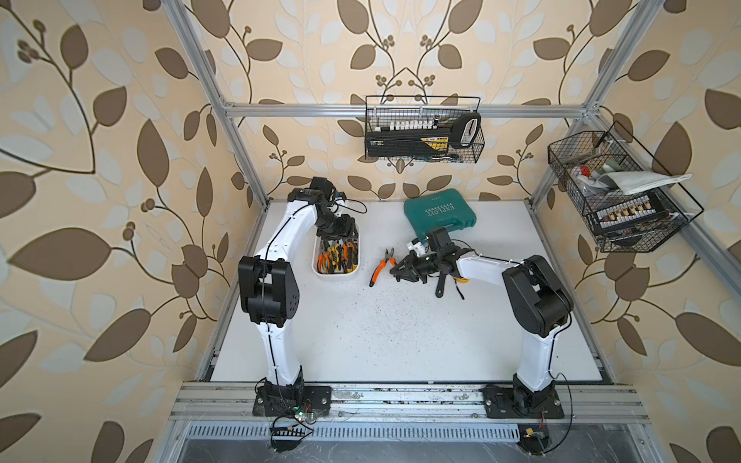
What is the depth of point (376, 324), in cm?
89.2
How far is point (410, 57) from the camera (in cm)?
82.9
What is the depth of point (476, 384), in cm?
78.2
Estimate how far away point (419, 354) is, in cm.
83.8
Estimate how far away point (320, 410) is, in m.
0.738
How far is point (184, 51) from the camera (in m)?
0.788
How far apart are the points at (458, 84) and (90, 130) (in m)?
0.900
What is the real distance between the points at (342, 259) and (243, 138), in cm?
56.9
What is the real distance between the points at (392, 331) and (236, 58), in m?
0.943
